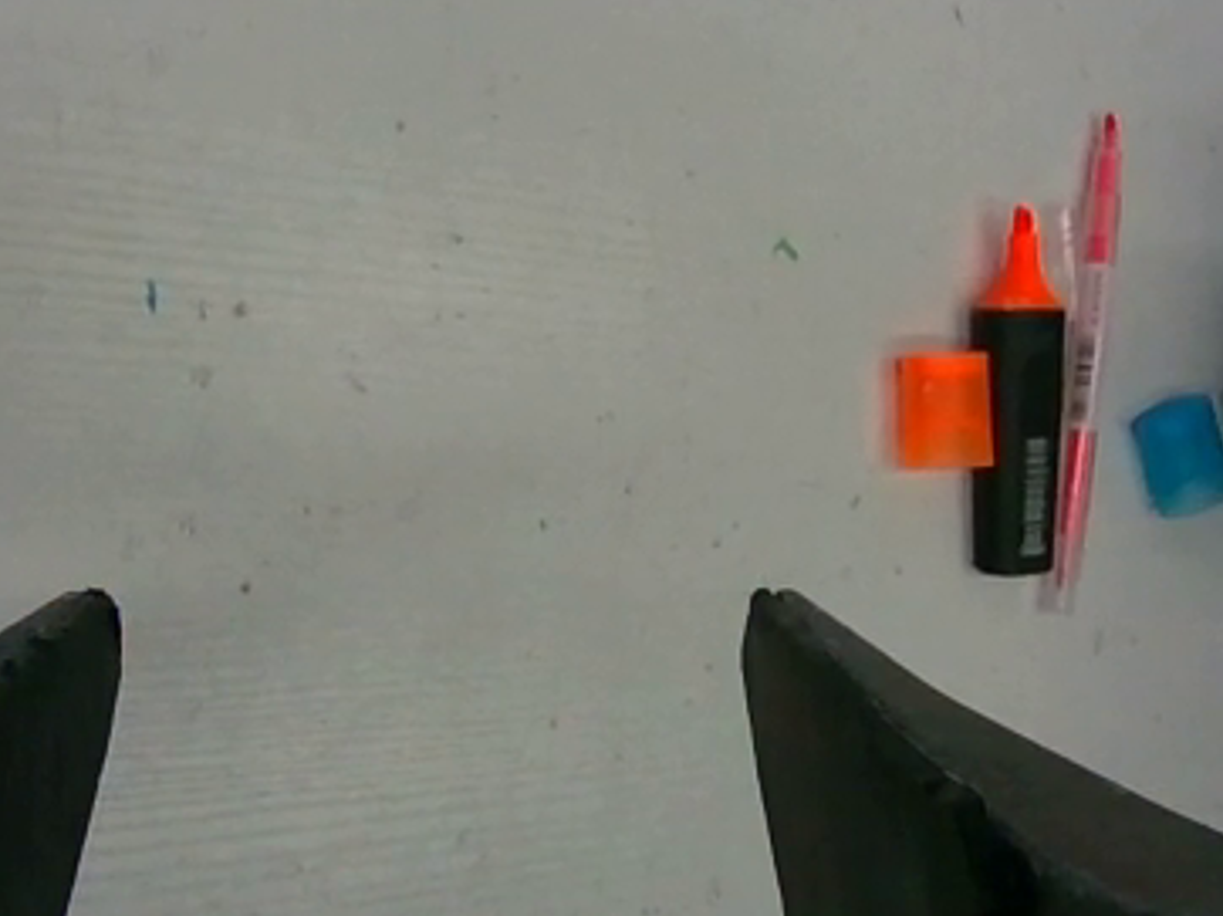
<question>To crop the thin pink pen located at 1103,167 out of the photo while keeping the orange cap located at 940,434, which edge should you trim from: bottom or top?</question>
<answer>Top</answer>
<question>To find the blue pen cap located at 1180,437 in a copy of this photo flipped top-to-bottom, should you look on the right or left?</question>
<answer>Right</answer>
